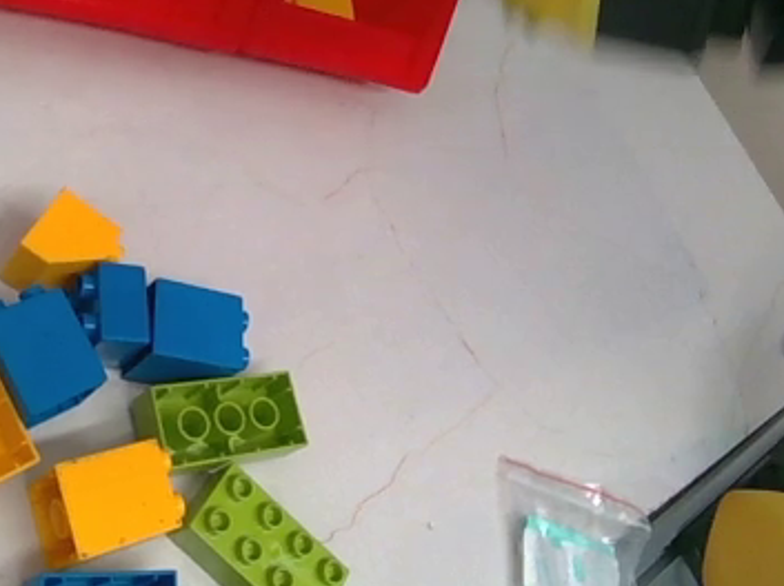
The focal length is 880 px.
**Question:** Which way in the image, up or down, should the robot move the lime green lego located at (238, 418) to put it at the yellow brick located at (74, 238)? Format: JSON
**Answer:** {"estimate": "up"}

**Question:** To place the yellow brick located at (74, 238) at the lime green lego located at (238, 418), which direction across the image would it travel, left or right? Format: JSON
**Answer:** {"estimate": "right"}

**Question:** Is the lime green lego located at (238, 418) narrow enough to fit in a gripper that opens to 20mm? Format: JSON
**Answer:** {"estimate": false}

